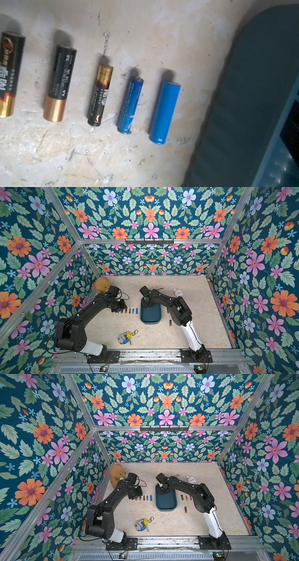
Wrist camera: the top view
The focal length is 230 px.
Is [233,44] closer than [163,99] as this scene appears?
No

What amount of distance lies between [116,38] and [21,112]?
83 mm

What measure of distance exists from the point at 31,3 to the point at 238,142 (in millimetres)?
171

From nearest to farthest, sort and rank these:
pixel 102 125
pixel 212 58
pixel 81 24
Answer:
pixel 81 24 < pixel 102 125 < pixel 212 58

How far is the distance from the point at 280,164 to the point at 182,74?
180 millimetres

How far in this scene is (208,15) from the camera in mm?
197

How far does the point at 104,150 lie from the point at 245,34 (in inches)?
5.78

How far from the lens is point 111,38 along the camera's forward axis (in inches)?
6.44

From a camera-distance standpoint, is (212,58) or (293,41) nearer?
(293,41)

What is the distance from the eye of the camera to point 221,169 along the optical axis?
0.200 metres

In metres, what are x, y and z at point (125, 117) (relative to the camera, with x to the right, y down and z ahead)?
(-0.019, 0.017, 0.181)

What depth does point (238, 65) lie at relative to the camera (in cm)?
20.5

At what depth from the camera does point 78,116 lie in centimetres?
17.0

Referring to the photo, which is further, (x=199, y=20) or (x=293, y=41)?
(x=199, y=20)

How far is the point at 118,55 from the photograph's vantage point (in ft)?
0.558

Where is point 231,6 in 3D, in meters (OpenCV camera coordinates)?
(0.065, -0.068, 0.205)

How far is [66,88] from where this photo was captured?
0.481ft

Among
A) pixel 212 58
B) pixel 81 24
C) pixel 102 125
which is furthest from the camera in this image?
pixel 212 58

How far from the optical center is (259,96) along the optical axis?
0.182 m

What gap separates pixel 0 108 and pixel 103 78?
69 mm

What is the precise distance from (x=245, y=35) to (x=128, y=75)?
103 millimetres

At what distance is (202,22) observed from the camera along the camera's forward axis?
7.74 inches

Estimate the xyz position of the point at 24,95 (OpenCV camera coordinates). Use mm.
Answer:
(-85, 2, 146)
